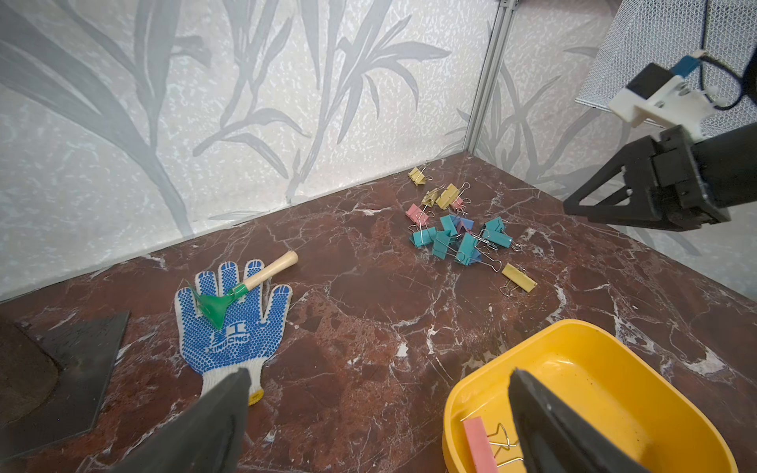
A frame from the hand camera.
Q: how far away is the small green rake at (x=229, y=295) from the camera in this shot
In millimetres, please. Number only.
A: 389
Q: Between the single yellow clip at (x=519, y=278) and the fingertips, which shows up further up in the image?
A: the single yellow clip at (x=519, y=278)
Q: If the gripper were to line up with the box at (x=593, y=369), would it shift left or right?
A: right
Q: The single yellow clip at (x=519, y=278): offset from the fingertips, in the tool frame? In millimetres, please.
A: right: 245, down: 180, forward: 311
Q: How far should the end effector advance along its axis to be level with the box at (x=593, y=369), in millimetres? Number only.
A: 161
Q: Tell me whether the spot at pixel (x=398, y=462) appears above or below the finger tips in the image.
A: below
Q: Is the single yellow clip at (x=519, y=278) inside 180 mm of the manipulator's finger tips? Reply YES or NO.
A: NO
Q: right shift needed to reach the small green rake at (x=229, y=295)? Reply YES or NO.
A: NO
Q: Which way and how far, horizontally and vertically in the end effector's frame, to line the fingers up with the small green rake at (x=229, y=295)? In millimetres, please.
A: left: 215, down: 162
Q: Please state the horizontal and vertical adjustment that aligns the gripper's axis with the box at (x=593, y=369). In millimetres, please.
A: right: 270, down: 201
